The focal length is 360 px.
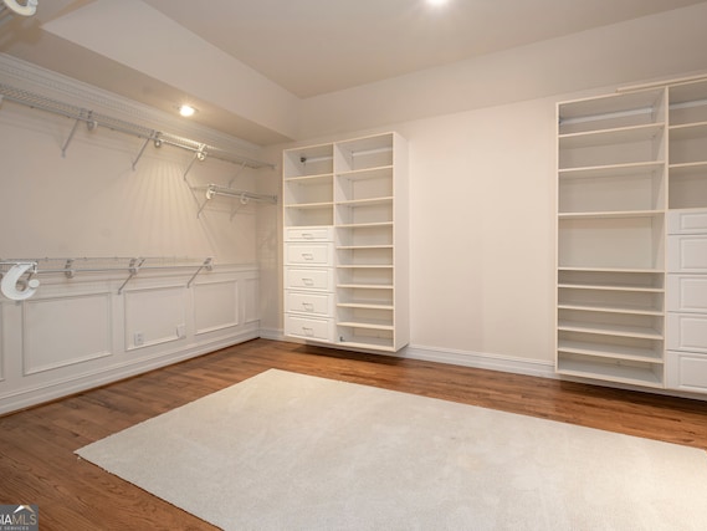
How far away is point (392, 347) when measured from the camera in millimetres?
3555

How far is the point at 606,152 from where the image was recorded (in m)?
2.98

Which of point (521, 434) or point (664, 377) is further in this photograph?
point (664, 377)

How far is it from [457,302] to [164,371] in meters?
2.87

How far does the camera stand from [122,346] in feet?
10.5

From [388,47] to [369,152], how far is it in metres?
1.07

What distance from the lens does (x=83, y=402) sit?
2704mm

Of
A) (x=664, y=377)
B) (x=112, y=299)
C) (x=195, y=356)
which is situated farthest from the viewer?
(x=195, y=356)

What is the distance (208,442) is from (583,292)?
10.1 feet

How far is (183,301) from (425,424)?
2.73 meters

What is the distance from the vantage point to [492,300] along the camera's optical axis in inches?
135

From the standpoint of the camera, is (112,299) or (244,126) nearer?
(112,299)

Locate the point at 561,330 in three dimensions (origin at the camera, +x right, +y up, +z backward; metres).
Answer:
(1.74, -0.54, -3.03)

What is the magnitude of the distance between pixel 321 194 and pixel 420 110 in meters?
1.44

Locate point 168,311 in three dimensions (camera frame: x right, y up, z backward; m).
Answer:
(-1.82, -0.45, -3.59)

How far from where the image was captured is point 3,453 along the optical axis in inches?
79.1

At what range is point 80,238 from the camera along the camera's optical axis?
114 inches

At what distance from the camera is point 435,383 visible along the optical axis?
10.1 feet

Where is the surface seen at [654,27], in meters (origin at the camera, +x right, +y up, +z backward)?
(2.19, 1.73, -2.62)

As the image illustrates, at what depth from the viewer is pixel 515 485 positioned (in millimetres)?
1672

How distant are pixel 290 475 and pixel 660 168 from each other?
324 centimetres

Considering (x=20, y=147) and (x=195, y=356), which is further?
(x=195, y=356)

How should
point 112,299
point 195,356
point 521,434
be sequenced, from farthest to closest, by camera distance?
point 195,356 > point 112,299 > point 521,434
